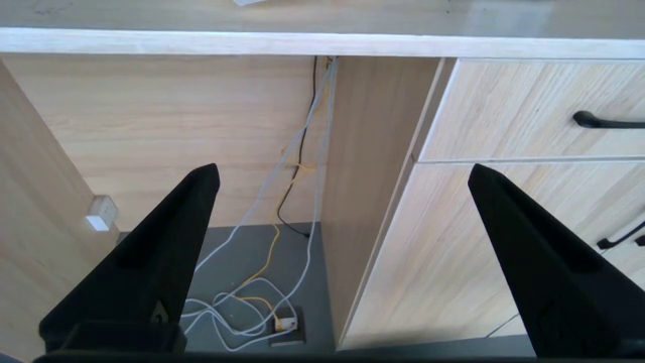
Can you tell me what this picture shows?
It shows the open space under a pale wood-grain desk, with white, yellow and black cables running down to a grey floor, cabinet fronts with black handles on the right, and two black gripper fingers in front.
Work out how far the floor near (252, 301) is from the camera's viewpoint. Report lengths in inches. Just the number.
43.3
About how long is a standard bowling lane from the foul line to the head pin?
It is about 18 metres, or 60 feet, long.
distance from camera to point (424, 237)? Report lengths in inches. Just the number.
20.0
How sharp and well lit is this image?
The image is a little soft, with moderate light and dimmer areas down near the floor.
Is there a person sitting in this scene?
No, nobody is visible in the photo.
